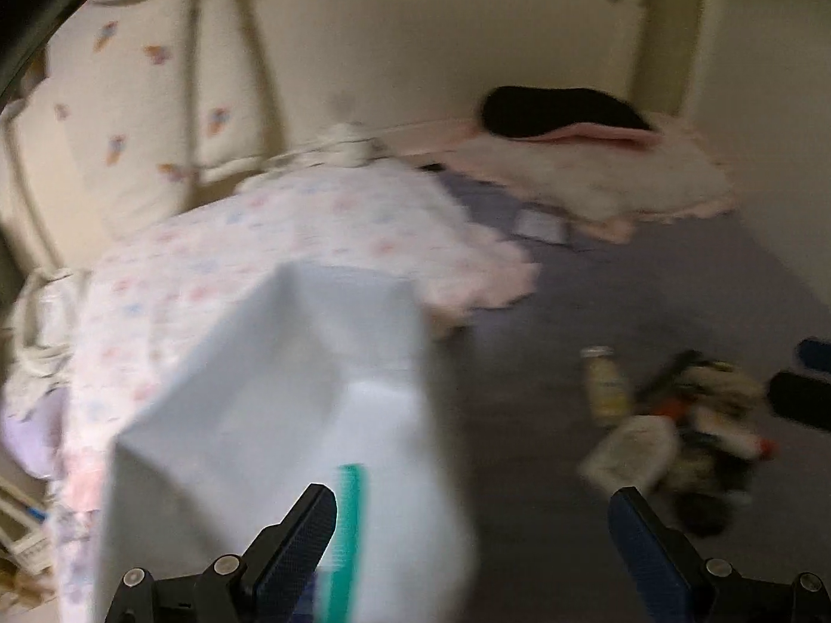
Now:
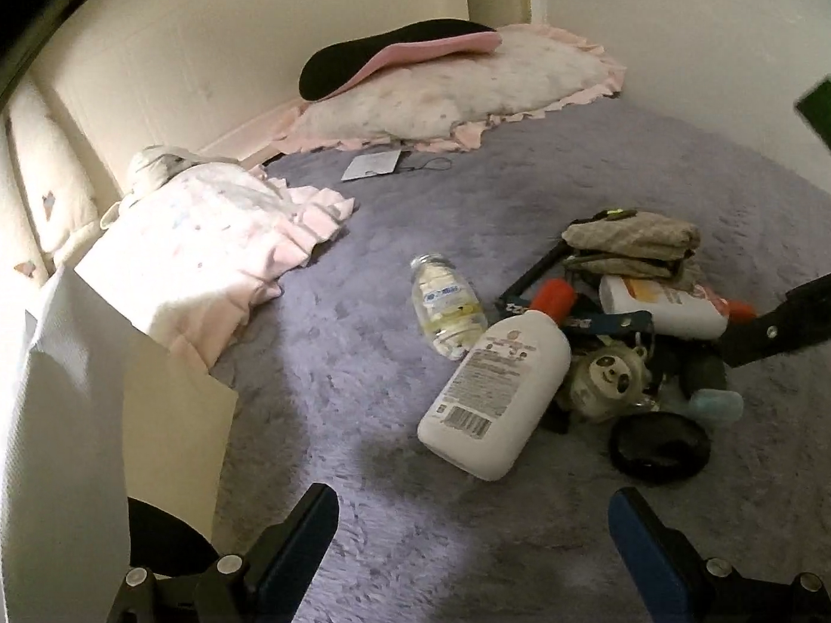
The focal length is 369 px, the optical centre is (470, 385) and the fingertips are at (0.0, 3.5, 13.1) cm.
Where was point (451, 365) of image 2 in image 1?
[601, 431]
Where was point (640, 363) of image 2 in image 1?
[709, 465]
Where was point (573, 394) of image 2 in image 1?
[670, 473]
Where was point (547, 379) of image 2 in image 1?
[663, 462]
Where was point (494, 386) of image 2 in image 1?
[636, 457]
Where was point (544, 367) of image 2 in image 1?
[663, 454]
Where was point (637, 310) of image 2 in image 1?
[714, 433]
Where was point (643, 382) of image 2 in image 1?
[707, 477]
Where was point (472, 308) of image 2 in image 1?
[626, 401]
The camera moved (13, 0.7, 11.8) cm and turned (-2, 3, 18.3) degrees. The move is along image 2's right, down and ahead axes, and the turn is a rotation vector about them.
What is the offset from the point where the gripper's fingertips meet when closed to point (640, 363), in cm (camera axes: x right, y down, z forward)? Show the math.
In image 1: (709, 465)
Lens distortion: too large to triangulate
Estimated depth ≈ 19.3 cm
Right of the camera ≈ 9.6 cm
Down from the camera ≈ -1.3 cm
From the fingertips = (right, down, depth) − fingertips = (9.6, -1.3, 19.3) − (0.0, 3.5, 13.1) = (9.6, -4.8, 6.2) cm
Is that point where the fingertips would close? no
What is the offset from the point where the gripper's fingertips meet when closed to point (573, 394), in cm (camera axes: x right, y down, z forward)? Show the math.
In image 1: (670, 473)
Lens distortion: too large to triangulate
Estimated depth ≈ 20.0 cm
Right of the camera = (x − centre x) × depth / focal length = (573 − 470) × 20.0 / 369 = 5.6 cm
Down from the camera = (y − centre y) × depth / focal length = (394 − 385) × 20.0 / 369 = 0.5 cm
From the fingertips = (right, down, depth) − fingertips = (5.6, 0.5, 20.0) − (0.0, 3.5, 13.1) = (5.6, -3.0, 6.9) cm
Is that point where the fingertips would close? no
